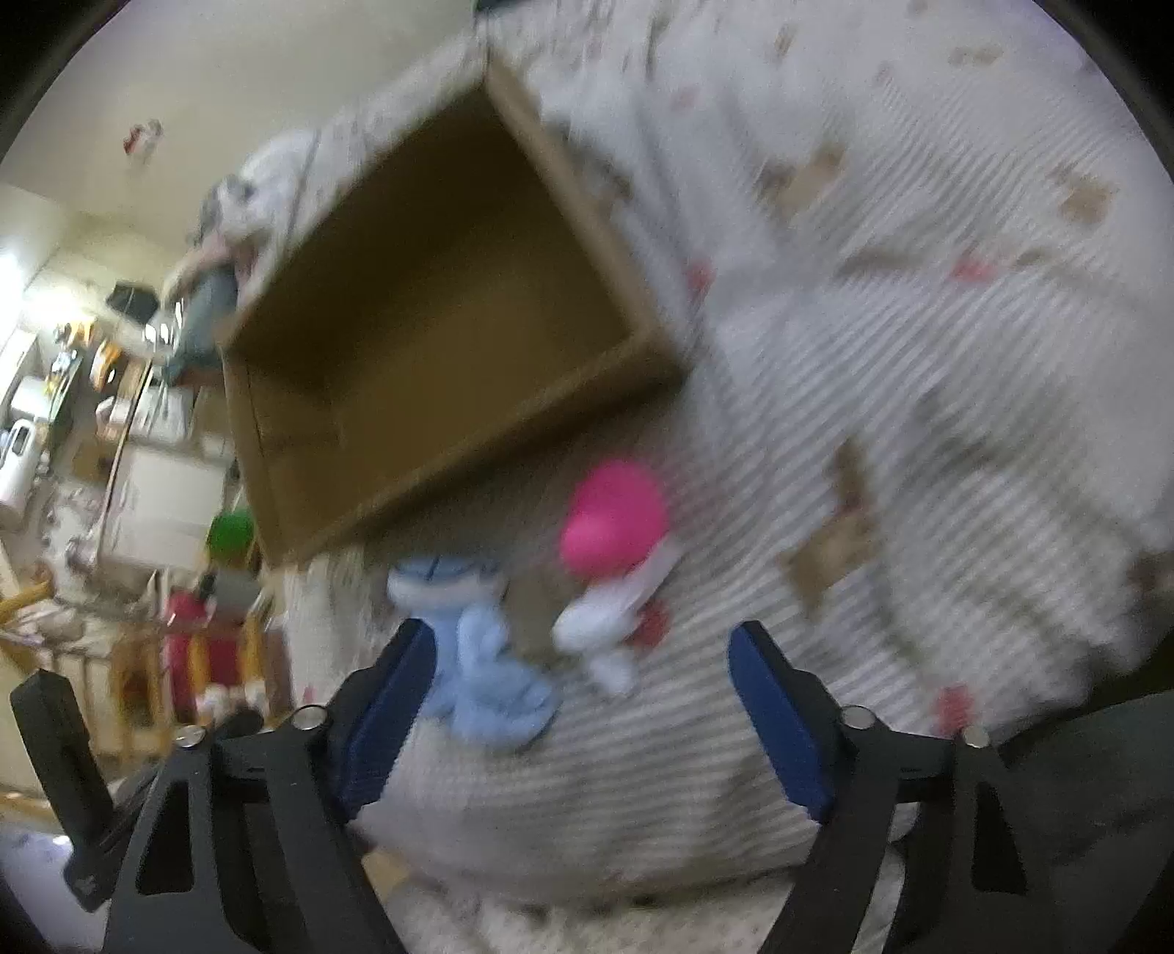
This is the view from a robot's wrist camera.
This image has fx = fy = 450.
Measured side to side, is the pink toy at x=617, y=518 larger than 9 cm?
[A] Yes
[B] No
B
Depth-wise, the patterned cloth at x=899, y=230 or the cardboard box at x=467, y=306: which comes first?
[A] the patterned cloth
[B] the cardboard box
A
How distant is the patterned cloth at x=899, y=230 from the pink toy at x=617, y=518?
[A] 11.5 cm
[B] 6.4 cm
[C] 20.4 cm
C
